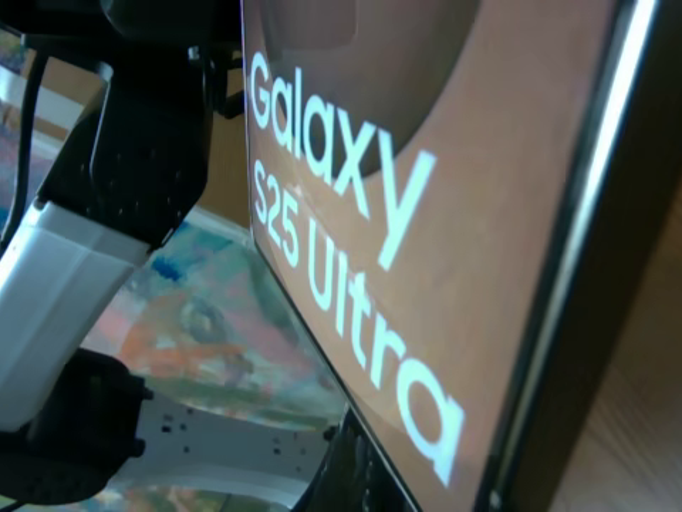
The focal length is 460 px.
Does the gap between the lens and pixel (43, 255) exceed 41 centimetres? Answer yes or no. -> no
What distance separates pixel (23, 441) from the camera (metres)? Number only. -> 0.307
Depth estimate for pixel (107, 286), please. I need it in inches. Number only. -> 9.9
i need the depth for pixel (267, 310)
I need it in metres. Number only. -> 1.111
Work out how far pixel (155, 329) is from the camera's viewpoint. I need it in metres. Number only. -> 1.074
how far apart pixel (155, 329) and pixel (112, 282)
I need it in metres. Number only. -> 0.887
